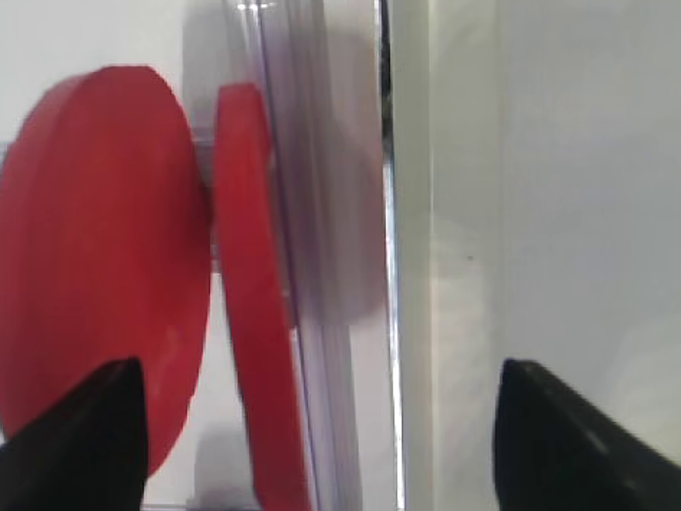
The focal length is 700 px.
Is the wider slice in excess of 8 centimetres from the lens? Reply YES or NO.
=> YES
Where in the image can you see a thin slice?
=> (255, 341)
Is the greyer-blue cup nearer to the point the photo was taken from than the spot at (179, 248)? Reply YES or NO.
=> can't see any greyer-blue cup
